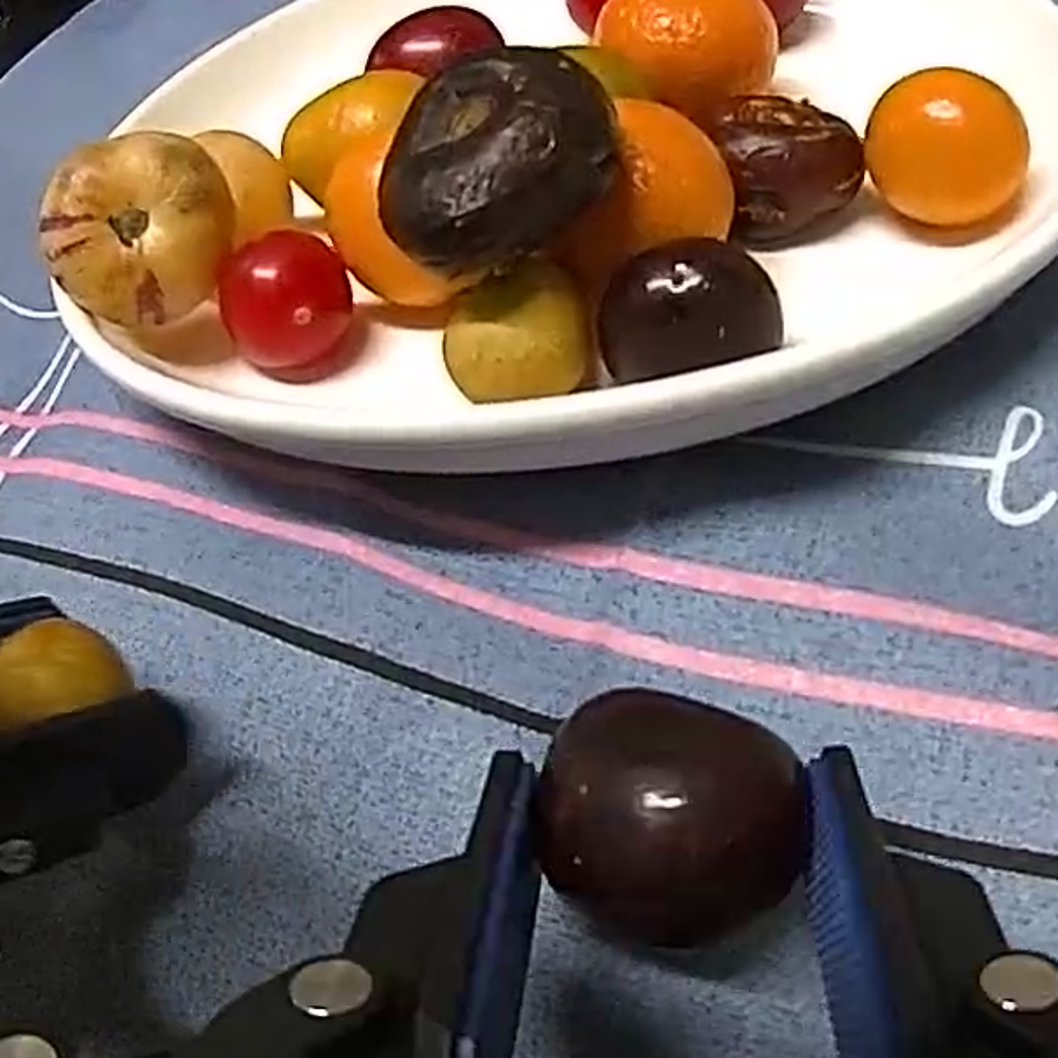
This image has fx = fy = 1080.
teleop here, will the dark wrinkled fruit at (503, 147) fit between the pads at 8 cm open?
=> yes
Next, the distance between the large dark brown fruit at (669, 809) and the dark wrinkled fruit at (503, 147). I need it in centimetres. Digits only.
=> 10.8
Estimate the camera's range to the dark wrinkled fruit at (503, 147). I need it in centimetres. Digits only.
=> 16.3
